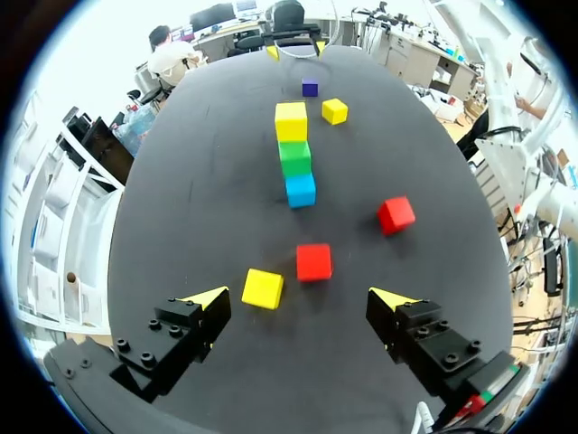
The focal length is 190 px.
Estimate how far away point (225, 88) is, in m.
0.36
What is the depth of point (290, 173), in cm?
19.7
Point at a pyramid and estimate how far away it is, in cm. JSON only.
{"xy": [295, 156], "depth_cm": 17.8}
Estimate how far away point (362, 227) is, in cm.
21.1
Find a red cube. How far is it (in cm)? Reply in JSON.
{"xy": [313, 261], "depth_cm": 16.8}
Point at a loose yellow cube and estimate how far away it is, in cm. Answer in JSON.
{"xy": [262, 289], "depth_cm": 15.9}
